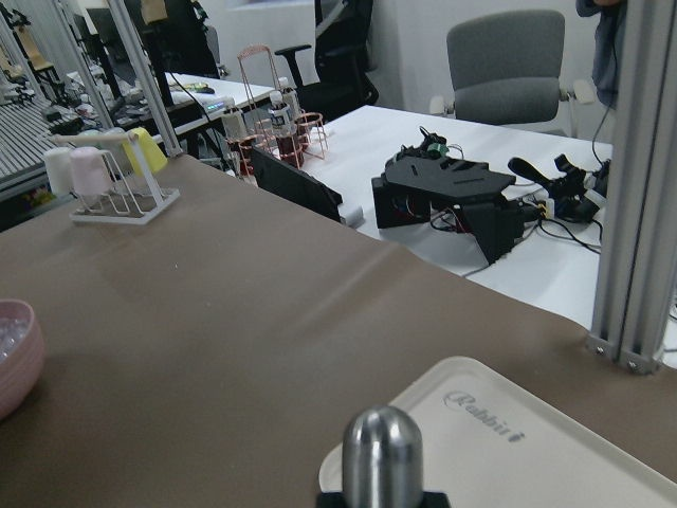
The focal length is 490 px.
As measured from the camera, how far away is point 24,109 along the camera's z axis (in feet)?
8.162

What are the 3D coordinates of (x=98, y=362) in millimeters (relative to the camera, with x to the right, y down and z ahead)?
(-342, 157, 695)

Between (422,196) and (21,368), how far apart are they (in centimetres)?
71.3

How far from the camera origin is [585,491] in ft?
1.382

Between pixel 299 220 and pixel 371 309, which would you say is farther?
pixel 299 220

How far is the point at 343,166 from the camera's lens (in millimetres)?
1331

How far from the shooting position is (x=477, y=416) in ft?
1.651

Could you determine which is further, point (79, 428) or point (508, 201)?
point (508, 201)

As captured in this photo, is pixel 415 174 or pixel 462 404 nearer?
pixel 462 404

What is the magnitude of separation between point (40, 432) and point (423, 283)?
531mm

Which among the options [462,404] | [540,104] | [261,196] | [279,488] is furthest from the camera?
[540,104]

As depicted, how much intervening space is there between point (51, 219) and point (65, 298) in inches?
16.02

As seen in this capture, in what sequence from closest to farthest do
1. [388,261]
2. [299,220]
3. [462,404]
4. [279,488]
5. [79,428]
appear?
[279,488] → [462,404] → [79,428] → [388,261] → [299,220]

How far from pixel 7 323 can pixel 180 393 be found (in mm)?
298

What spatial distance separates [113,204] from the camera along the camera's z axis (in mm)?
1147

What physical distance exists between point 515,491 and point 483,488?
0.089 ft

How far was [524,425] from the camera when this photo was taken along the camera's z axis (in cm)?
48.4

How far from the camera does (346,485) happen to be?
0.449 ft

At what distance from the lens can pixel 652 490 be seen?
410 millimetres

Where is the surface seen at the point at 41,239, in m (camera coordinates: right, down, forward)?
(-0.658, -0.028, 1.079)

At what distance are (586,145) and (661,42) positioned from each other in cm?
88.8

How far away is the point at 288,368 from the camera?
0.613 meters

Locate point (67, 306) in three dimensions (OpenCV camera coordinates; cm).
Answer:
(-46.5, 9.2, 83.3)
